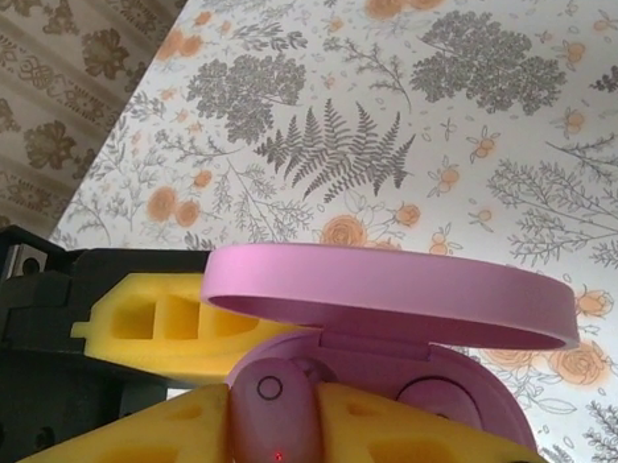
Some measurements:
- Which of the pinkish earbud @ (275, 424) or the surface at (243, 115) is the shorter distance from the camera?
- Should be the pinkish earbud @ (275, 424).
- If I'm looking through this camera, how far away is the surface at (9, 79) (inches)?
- Maybe 22.6 inches.
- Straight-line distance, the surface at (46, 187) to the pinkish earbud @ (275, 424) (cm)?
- Estimated: 68.2 centimetres.
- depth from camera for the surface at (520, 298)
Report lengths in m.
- I'd say 0.069 metres.
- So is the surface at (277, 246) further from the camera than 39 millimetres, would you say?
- Yes.
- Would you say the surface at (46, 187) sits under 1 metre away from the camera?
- Yes.
